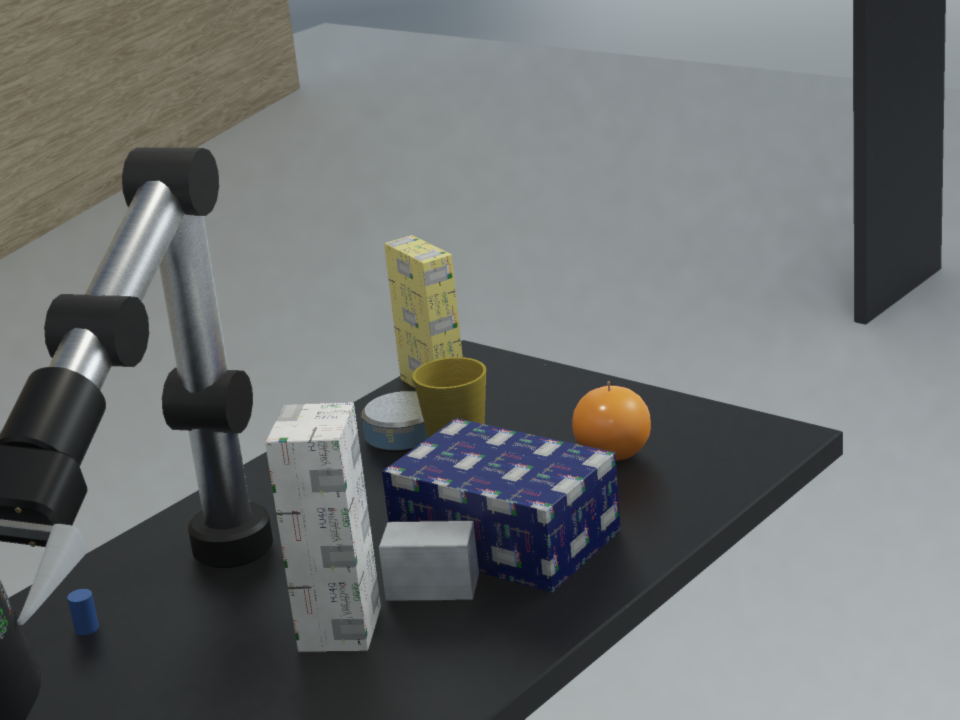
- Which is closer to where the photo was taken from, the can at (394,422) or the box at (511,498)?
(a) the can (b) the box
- (b) the box
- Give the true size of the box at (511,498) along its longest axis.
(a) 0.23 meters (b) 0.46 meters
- (a) 0.23 meters
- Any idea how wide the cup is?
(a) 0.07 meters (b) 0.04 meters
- (a) 0.07 meters
